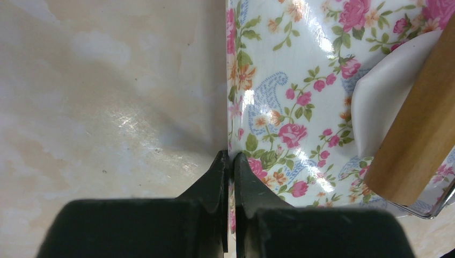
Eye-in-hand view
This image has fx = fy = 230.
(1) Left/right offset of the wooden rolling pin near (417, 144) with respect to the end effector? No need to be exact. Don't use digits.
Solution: right: ten centimetres
